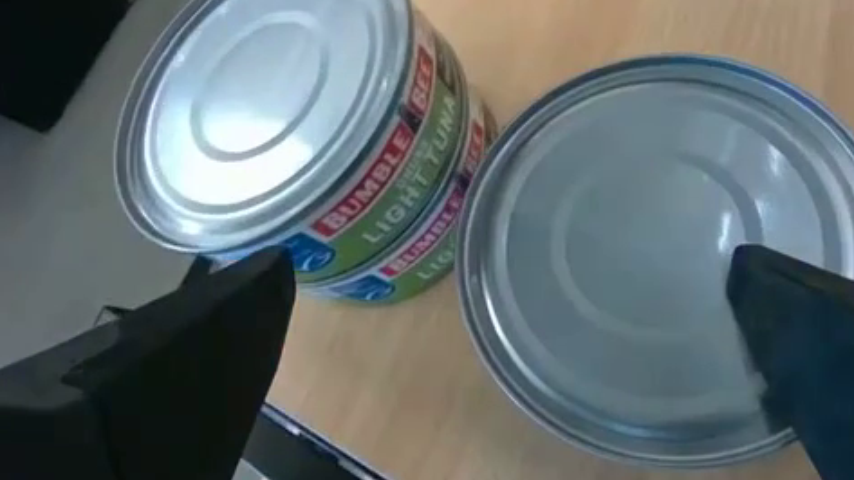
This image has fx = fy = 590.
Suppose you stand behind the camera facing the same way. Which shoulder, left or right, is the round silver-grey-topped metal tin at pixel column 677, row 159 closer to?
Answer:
right
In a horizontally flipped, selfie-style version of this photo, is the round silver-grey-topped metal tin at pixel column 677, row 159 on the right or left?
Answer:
left
